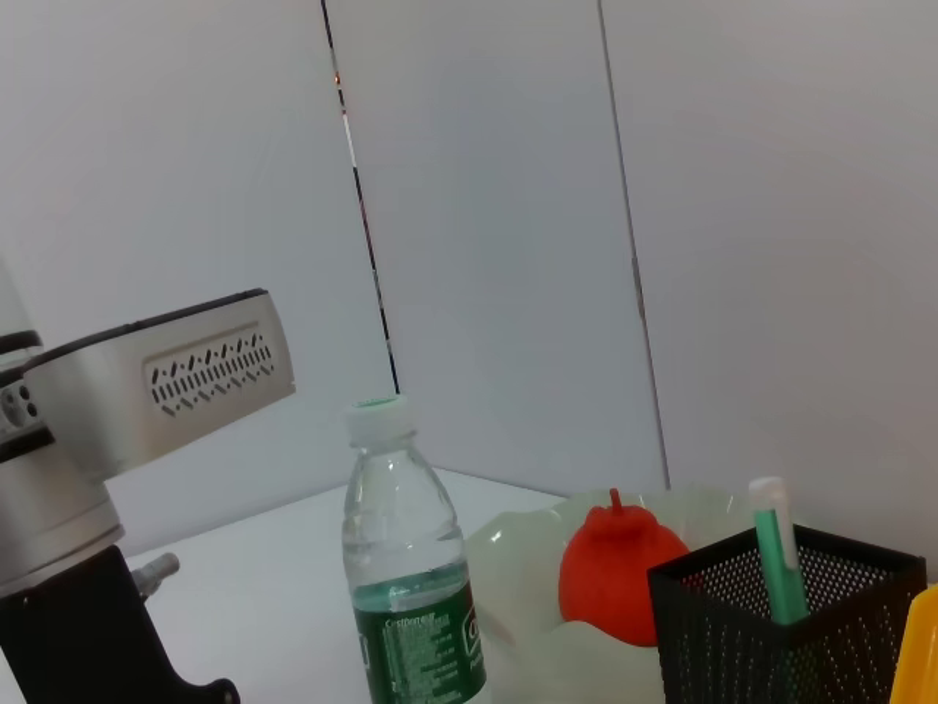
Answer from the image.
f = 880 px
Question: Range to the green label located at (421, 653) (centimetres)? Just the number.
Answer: 41.8

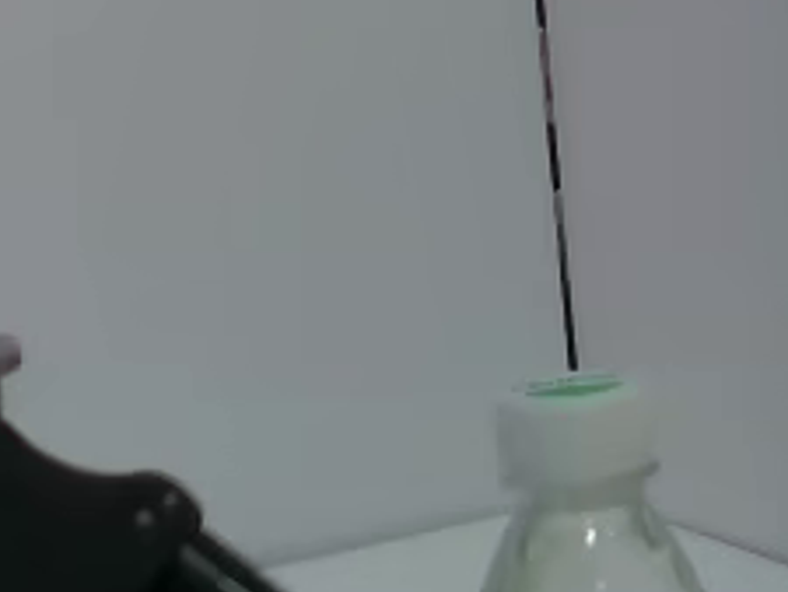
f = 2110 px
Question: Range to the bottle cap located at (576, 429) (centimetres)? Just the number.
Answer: 42.4

